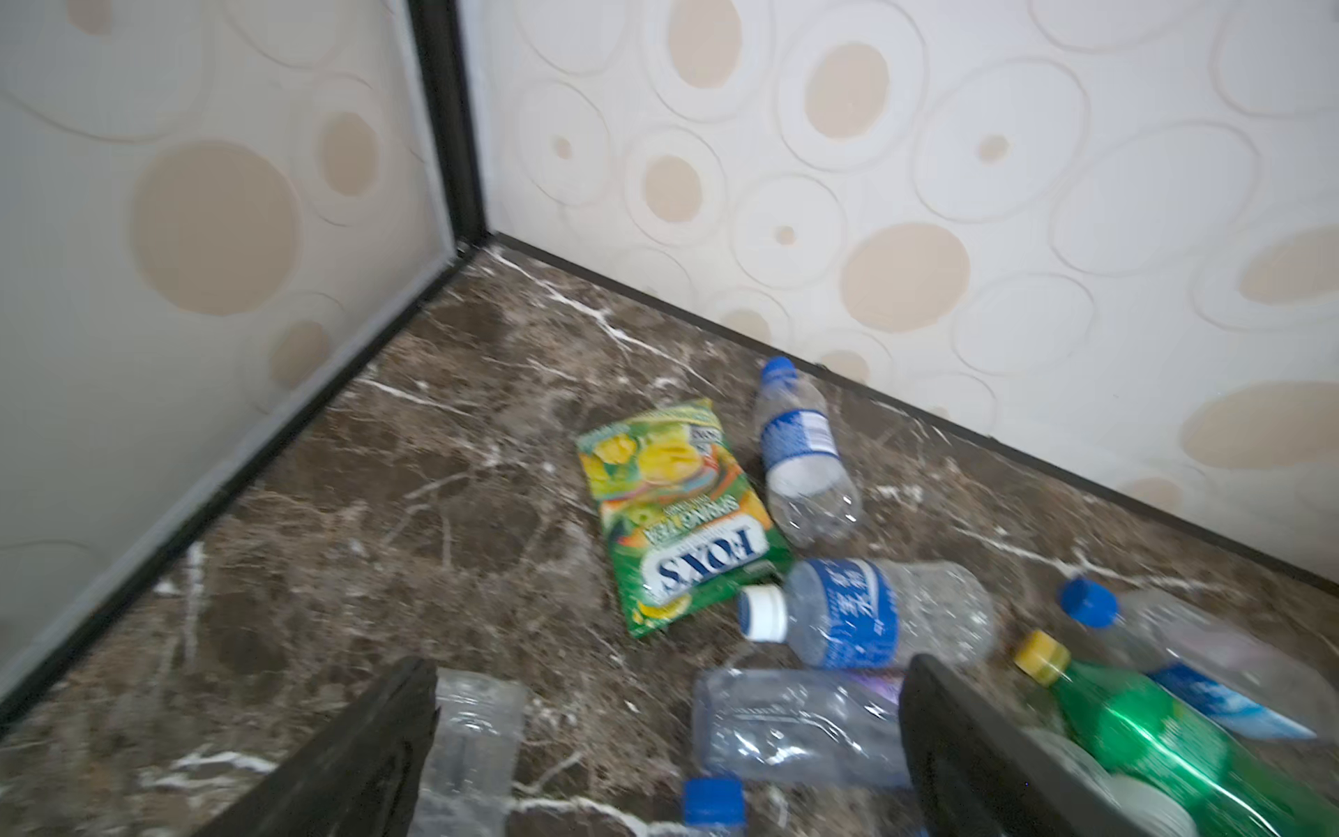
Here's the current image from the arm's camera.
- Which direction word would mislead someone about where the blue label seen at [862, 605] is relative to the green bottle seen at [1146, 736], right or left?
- right
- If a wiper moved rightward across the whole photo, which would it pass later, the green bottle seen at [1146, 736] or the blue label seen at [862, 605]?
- the green bottle
